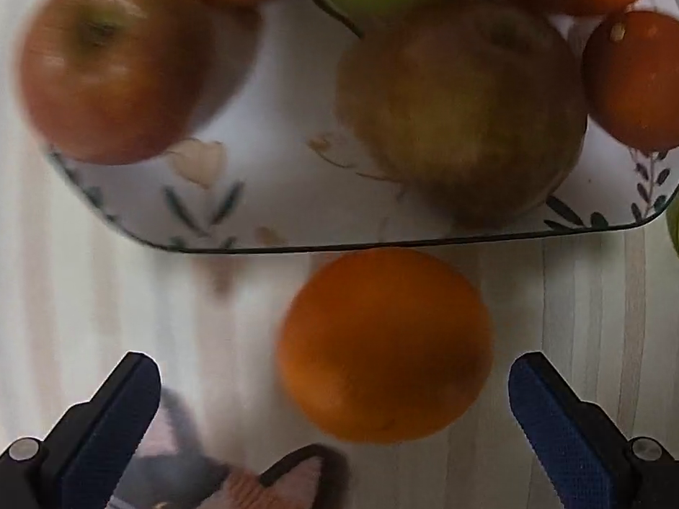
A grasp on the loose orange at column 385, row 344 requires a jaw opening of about 6.2 centimeters.
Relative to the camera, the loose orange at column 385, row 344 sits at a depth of 10.7 centimeters.
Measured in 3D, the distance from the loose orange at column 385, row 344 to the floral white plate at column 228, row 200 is 7.5 centimeters.
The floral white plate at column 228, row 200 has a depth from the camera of 14.8 centimeters.
